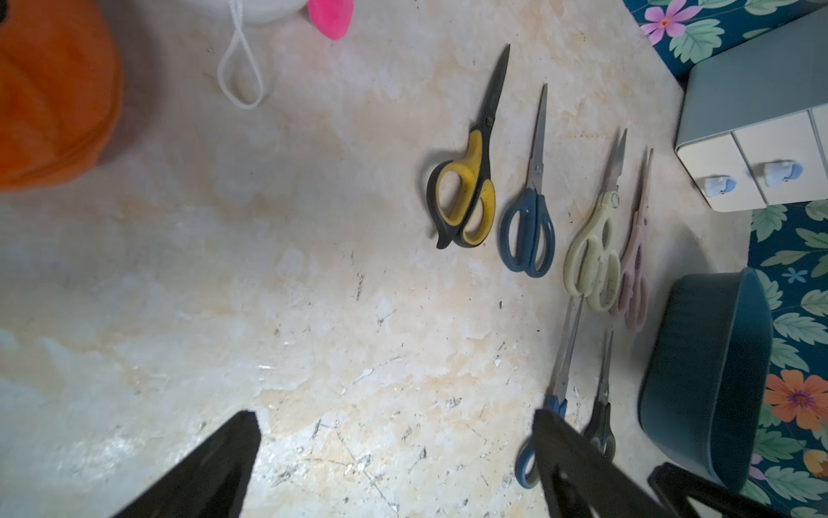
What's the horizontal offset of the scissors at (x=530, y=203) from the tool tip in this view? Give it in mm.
right 113 millimetres
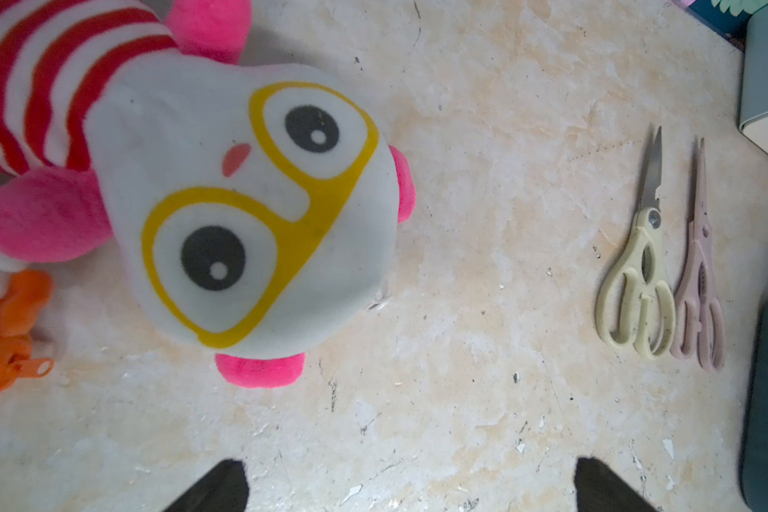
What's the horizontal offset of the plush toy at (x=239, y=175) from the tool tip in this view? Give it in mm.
left 59 millimetres
